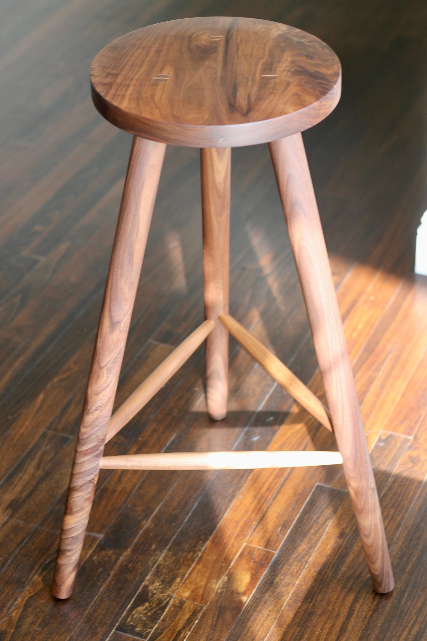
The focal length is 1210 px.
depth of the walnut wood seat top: 5 feet
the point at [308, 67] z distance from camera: 5 feet
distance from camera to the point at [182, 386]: 8 feet
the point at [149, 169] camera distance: 5 feet
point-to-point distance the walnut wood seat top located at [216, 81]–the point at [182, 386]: 3 feet
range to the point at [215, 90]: 5 feet
